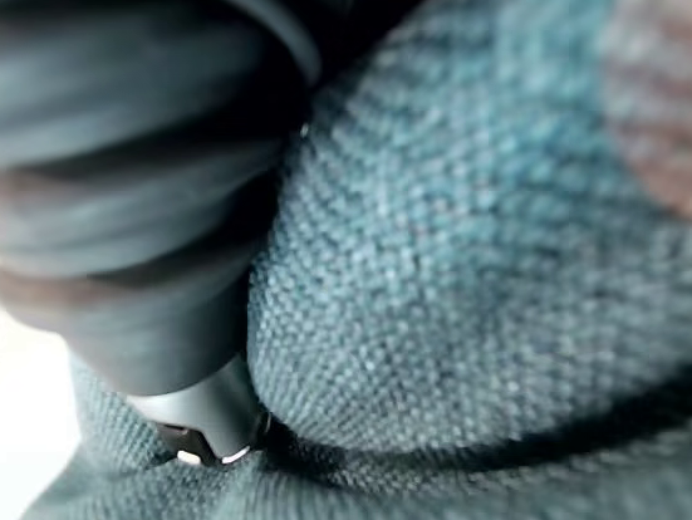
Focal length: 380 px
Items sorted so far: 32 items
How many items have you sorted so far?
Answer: You have sorted 32 items so far.
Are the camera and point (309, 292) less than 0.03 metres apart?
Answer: no
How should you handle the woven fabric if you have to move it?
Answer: Pinch a fold and lift gently.
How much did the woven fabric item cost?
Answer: Can't tell from the photo.
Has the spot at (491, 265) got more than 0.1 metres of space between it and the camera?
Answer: no
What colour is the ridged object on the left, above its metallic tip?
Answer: Black
